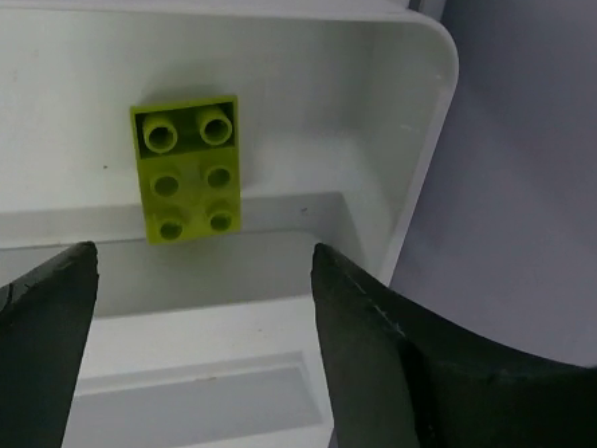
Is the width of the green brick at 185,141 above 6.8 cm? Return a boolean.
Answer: false
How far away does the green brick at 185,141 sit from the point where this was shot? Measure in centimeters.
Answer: 15.5
